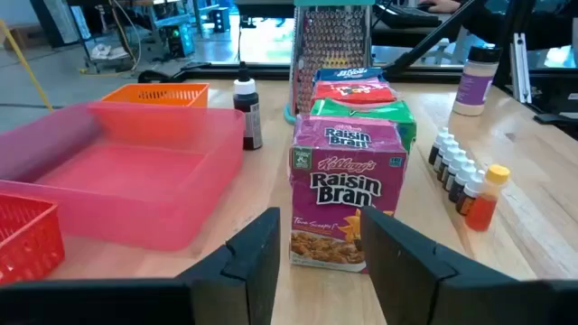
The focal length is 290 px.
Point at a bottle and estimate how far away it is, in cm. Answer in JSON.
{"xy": [246, 97], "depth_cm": 37.5}
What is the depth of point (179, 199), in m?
0.236
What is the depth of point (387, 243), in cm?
8.1
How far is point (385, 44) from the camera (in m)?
0.950
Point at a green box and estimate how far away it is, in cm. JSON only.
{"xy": [394, 111], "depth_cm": 22.0}
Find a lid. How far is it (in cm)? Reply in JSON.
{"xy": [484, 53], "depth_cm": 46.2}
